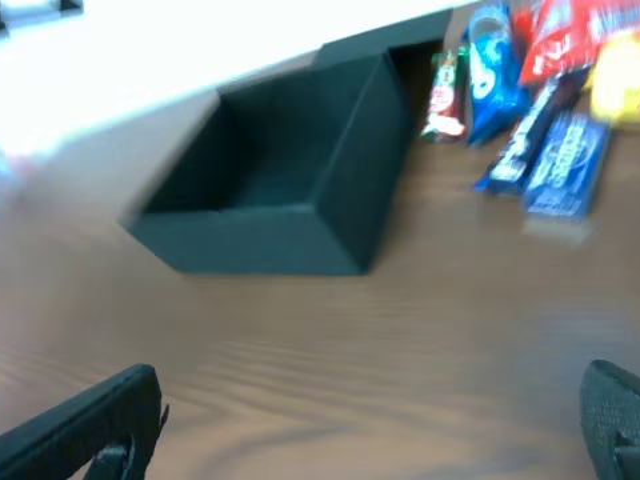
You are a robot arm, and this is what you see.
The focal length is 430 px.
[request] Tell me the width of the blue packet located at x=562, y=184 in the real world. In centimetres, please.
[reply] 3.8
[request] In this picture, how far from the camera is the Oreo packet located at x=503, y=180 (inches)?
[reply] 11.8
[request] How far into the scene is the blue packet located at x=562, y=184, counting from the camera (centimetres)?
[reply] 26.9
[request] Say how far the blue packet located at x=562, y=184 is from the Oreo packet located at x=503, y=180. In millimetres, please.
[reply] 41
